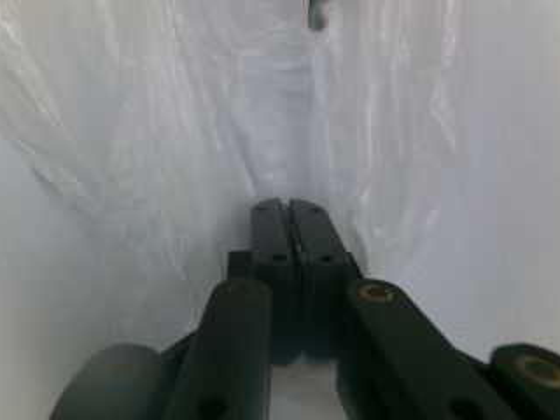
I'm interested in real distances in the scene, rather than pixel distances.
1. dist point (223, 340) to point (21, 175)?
2.4 inches
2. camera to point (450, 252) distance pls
5.0 inches
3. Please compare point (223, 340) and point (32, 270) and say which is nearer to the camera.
point (223, 340)
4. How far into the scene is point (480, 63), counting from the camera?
4.4 inches
